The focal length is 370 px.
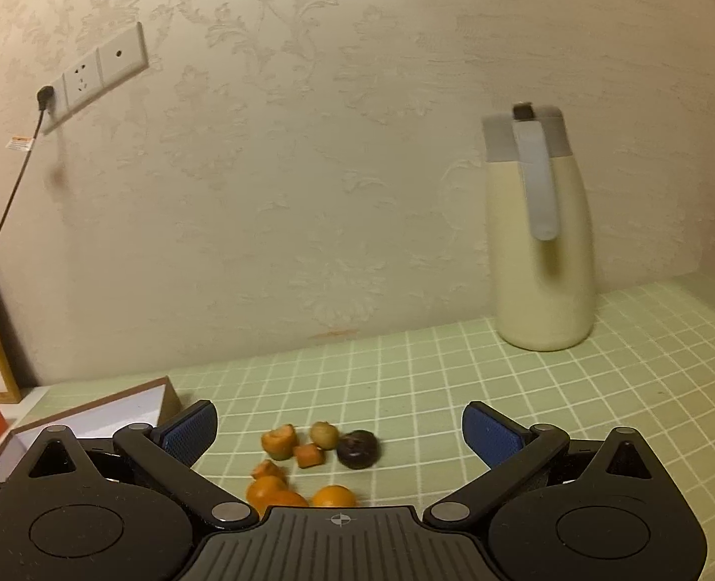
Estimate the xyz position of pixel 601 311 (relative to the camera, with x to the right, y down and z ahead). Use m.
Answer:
(0.340, 0.023, 0.442)

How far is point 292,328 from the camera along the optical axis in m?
0.563

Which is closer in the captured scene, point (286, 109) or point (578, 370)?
point (578, 370)

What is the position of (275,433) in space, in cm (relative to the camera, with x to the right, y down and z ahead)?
(-7.8, 13.7, 33.7)

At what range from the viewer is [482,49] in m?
0.406

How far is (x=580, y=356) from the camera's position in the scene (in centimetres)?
36.8

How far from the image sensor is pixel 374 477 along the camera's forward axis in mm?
291

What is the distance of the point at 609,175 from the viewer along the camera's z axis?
444 millimetres

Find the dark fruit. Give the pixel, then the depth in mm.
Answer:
(357, 449), 302 mm

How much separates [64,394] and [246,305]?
445 mm

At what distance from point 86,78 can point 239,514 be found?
0.684m

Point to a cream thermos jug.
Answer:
(539, 247)

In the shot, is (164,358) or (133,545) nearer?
(133,545)

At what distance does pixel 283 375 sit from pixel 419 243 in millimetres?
255

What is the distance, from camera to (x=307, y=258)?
52.5cm

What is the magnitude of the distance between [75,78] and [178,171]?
0.289 meters

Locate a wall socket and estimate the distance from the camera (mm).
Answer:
(86,78), 422 mm

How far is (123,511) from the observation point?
4.7 centimetres

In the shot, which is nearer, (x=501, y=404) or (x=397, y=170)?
(x=501, y=404)

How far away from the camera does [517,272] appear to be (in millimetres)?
382
